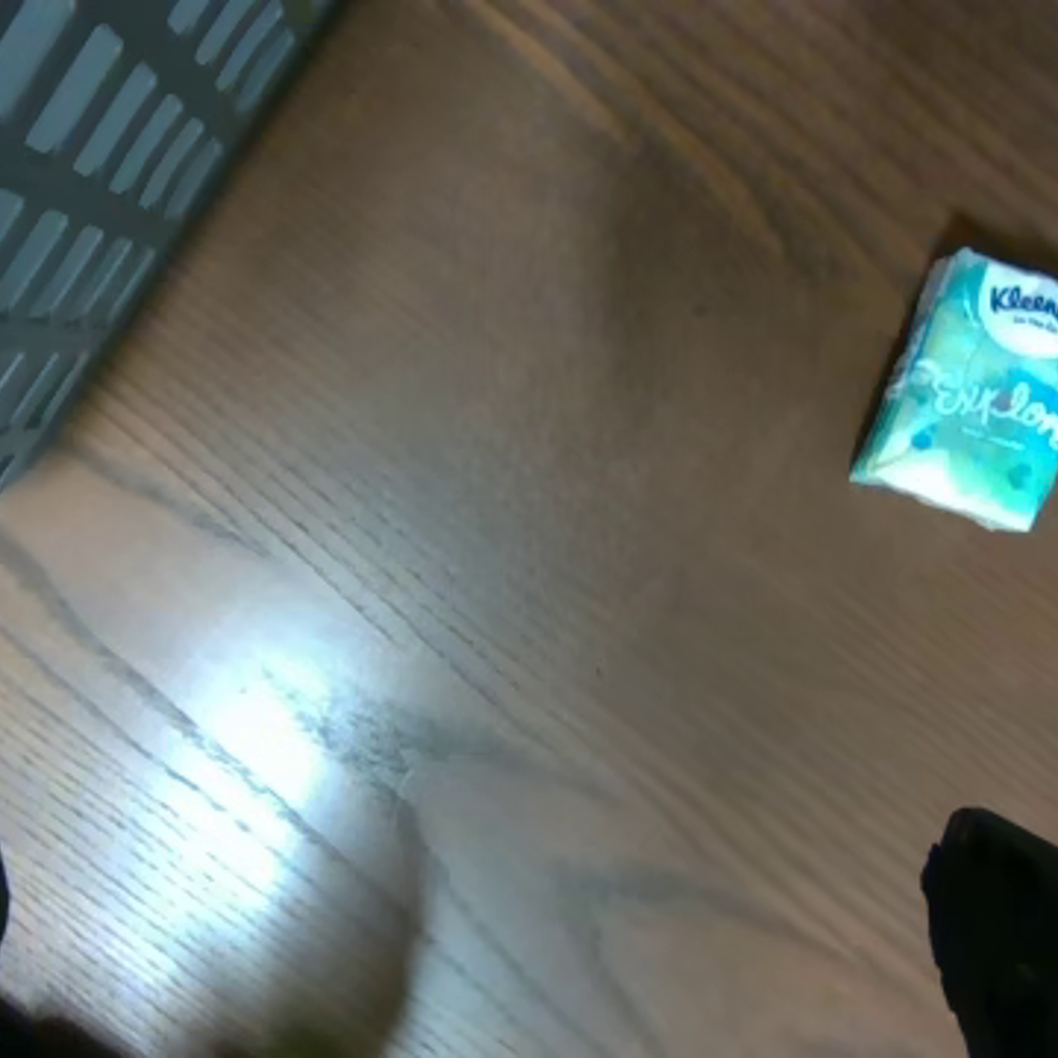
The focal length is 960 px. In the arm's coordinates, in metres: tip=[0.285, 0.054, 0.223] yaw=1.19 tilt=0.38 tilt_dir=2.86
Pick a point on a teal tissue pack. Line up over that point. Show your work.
Teal tissue pack: at (1015, 333)
Spot straight below the gripper: (481, 575)
Offset right in the image ~ 0.157 m
Offset up in the image ~ 0.078 m
Image right, in the arm's axes = (cos(yaw), sin(yaw)) = (cos(1.19), sin(1.19)) = (0.372, 0.928)
Image up, in the arm's axes = (-sin(yaw), cos(yaw)) = (-0.928, 0.372)
Move = offset right * image right + offset up * image up = 0.157 * (0.372, 0.928) + 0.078 * (-0.928, 0.372) = (-0.014, 0.175) m
Goal = tip + move = (0.285, 0.054) + (-0.014, 0.175) = (0.271, 0.229) m
Length of the move = sqrt((-0.014)**2 + 0.175**2) = 0.176 m
Lined up before the move (within 0.02 m)? 0.176 >= 0.02, so no
